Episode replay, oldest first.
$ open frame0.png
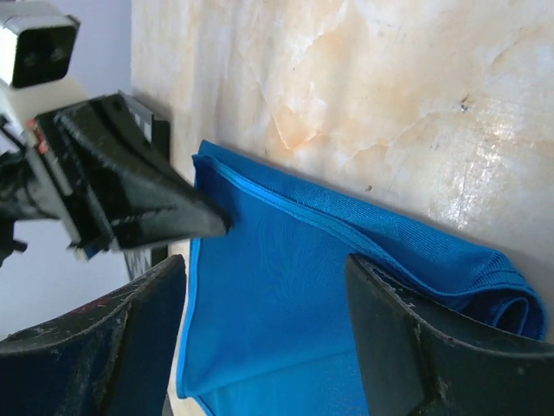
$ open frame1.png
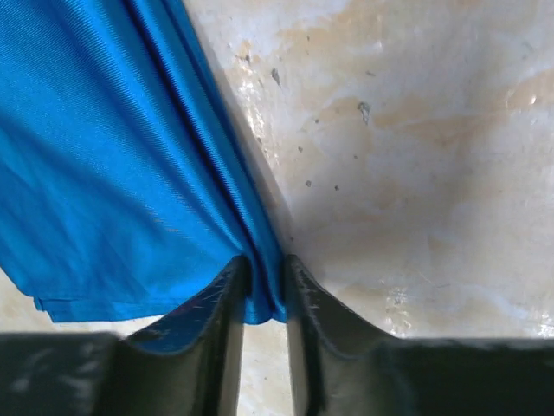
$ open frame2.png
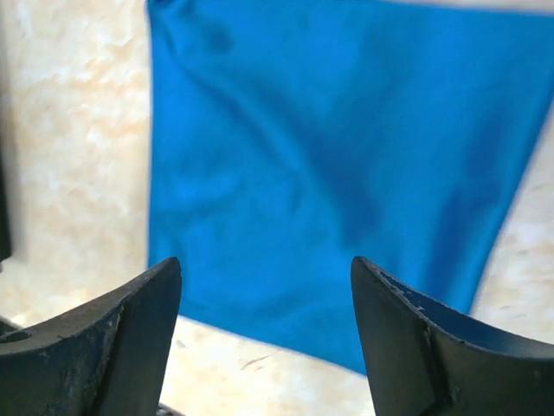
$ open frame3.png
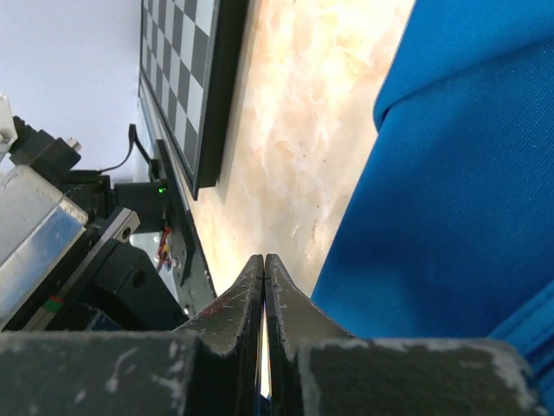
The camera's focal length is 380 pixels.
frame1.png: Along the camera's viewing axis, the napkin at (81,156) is 16.9 cm out.
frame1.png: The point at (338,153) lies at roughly 12.1 cm from the camera.
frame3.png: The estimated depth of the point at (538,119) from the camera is 8.5 cm.
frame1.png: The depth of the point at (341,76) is 10.9 cm.
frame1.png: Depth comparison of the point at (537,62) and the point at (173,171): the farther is the point at (173,171).
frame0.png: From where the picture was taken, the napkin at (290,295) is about 19.4 cm away.
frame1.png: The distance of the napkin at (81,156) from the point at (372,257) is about 13.5 cm.
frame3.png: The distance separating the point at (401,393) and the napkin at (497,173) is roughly 8.2 cm.
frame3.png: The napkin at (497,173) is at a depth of 9.4 cm.
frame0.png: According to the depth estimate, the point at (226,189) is 25.2 cm from the camera.
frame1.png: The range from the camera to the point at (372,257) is 13.3 cm.
